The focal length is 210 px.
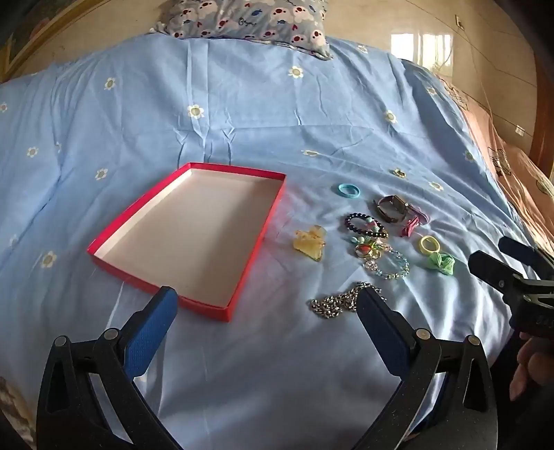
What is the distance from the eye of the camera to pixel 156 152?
0.497 meters

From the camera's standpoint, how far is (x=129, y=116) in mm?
464

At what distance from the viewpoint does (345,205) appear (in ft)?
1.121

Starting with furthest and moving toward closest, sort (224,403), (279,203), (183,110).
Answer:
(183,110), (279,203), (224,403)

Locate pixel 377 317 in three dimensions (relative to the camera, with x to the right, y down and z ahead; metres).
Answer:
(0.048, 0.039, 0.078)

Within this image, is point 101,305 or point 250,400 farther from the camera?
point 101,305

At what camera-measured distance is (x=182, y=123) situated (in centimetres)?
49.3

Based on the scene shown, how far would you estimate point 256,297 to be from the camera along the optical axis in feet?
0.703

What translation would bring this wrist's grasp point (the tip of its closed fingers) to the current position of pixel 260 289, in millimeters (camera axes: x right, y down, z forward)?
(-7, 32, 91)

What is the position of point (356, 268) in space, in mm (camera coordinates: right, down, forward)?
(107, 48, 236)

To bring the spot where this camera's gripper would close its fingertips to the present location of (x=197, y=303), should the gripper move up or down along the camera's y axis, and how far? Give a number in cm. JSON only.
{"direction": "down", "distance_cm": 3.3}

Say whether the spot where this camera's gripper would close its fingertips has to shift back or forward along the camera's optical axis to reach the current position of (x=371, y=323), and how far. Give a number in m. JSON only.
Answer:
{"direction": "back", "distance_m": 0.048}

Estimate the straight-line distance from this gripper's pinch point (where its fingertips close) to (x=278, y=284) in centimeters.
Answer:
10.1

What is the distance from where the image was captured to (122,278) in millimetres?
208

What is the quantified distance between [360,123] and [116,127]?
0.737 meters

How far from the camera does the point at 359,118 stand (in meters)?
0.544

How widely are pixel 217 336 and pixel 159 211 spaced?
0.781ft

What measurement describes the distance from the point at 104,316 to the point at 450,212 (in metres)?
0.587

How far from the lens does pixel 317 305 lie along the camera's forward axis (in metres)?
0.202

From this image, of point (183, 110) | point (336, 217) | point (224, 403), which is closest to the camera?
point (224, 403)

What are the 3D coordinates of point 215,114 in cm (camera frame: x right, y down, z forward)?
(-13.9, -30.8, 51.3)

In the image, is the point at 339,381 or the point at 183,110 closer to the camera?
the point at 339,381

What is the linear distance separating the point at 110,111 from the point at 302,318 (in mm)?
722

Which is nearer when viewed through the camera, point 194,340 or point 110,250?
point 194,340

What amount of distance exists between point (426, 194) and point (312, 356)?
1.286 feet

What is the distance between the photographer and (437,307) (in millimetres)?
167

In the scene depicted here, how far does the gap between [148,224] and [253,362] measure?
0.256 m
